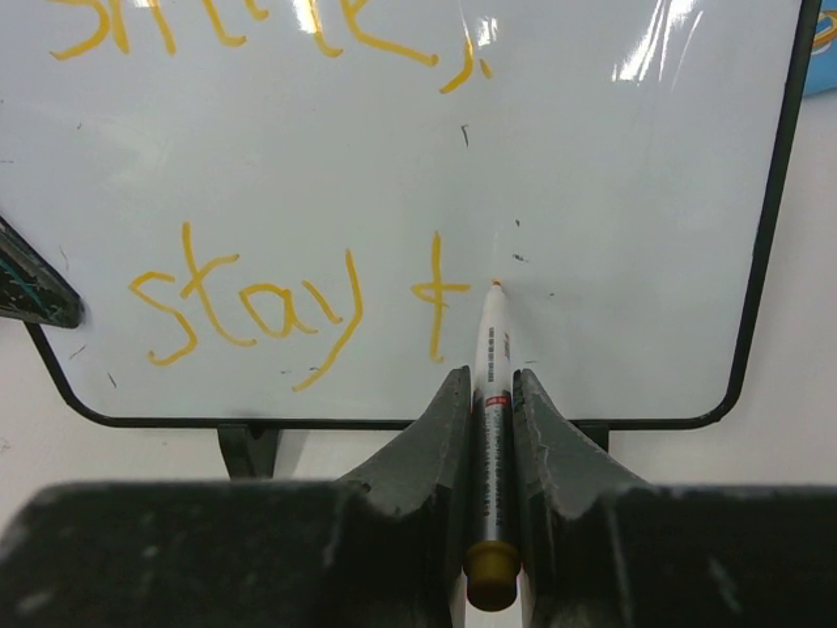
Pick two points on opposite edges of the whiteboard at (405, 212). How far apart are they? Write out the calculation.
True span ≈ 29.2 cm
Endpoints: (1, 212), (760, 212)
Span in the image = 760 − 1 = 759 px
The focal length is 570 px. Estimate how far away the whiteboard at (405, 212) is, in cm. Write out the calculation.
Distance = focal length × true span ÷ span in the image = 570 × 29.2 ÷ 759 = 21.9 cm
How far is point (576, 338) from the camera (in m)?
0.235
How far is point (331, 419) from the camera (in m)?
0.263
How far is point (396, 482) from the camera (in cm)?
7.6
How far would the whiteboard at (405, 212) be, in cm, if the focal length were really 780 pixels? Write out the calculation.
Distance = focal length × true span ÷ span in the image = 780 × 29.2 ÷ 759 = 30.0 cm
